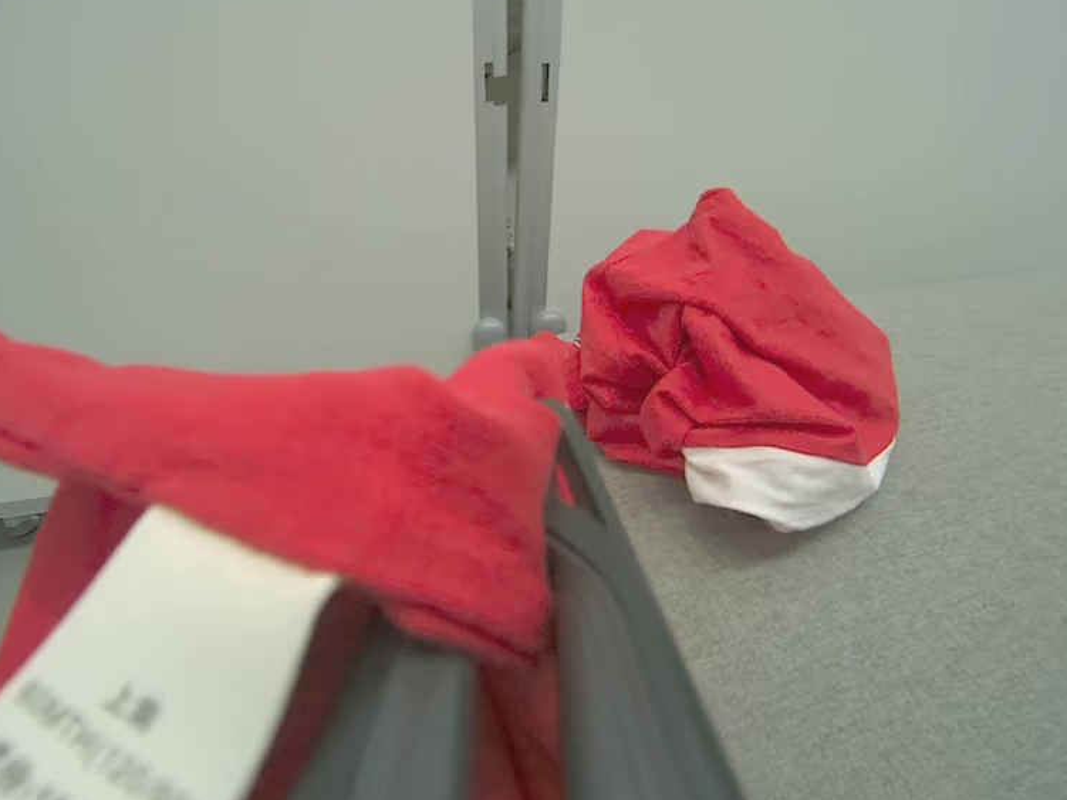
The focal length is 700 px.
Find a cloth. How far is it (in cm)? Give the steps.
Location: (735, 378)
Endpoints: (608, 256), (856, 504)
Apparent size = sqrt((856 - 608)^2 + (504 - 256)^2) = 351 px
Physical size: about 15.6 cm
Depth = focal length * physical size / apparent size = 700 * 15.6 / 351 = 31.1 cm
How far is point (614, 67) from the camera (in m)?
0.678
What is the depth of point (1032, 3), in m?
0.738
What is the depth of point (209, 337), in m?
0.710
